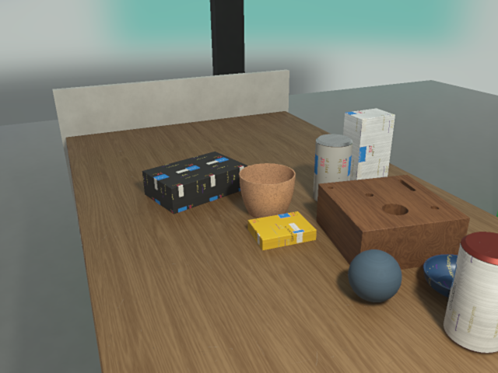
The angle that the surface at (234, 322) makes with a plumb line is 90 deg.
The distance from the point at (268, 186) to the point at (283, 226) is 0.072m.
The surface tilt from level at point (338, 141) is 2 deg.
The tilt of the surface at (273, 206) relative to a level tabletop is 77 deg.
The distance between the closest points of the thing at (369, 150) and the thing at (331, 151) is 0.047m.
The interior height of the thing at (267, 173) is 0.069m.
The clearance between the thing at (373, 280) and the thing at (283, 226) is 0.122m.
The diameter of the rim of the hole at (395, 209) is 0.037m.
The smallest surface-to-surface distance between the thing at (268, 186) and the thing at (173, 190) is 0.051m.
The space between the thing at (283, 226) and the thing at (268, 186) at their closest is 0.013m.
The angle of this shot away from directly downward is 66 deg.
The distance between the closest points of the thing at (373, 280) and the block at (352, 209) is 0.014m.
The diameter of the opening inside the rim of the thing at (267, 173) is 0.096m.
